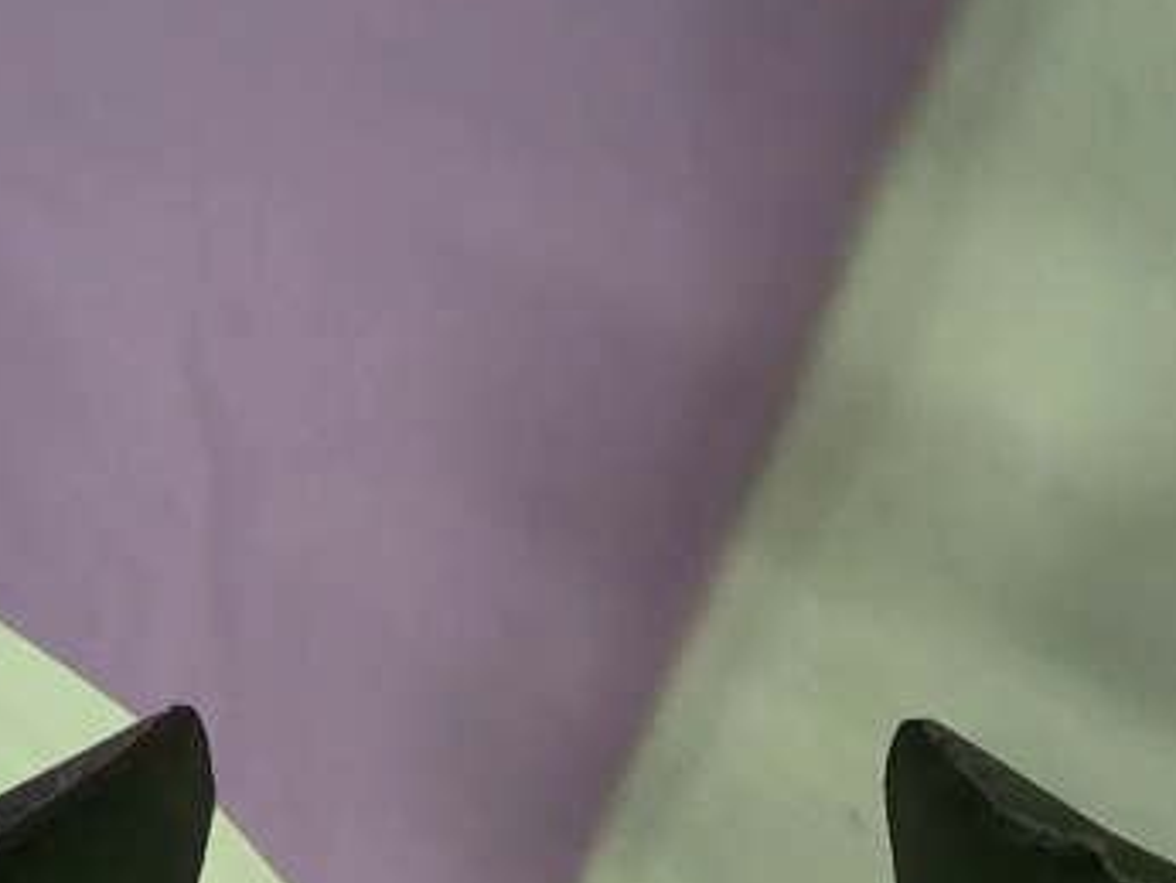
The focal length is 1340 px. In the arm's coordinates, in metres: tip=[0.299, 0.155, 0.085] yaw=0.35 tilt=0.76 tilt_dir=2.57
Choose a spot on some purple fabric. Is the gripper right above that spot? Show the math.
Purple fabric: at (264, 206)
Where the gripper would land: (759, 611)
Offset right in the picture ≈ -0.079 m
Offset up in the picture ≈ 0.058 m
Picture right, in the arm's axes = (cos(yaw), sin(yaw)) = (cos(0.35), sin(0.35)) = (0.939, 0.343)
Picture up, in the arm's axes = (-sin(yaw), cos(yaw)) = (-0.343, 0.939)
Move = offset right × picture right + offset up × picture up = -0.079 × (0.939, 0.343) + 0.058 × (-0.343, 0.939) = (-0.094, 0.027) m
New position = tip + move = (0.299, 0.155) + (-0.094, 0.027) = (0.205, 0.182) m
Length of the move = √((-0.094)² + 0.027²) = 0.098 m
Lined up (within 0.02 m)? 0.098 ≥ 0.02, so no
